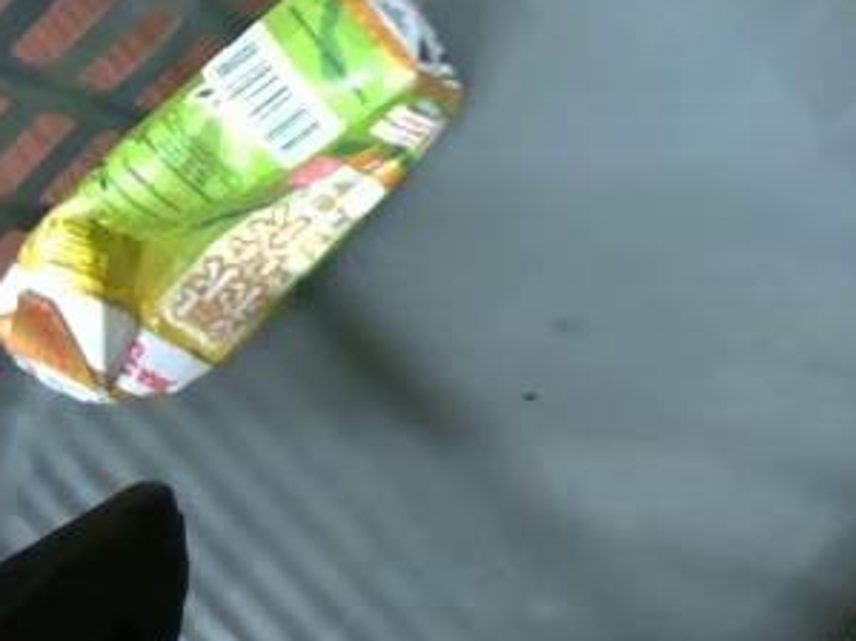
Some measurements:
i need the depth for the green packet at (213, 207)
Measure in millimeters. 243 millimeters
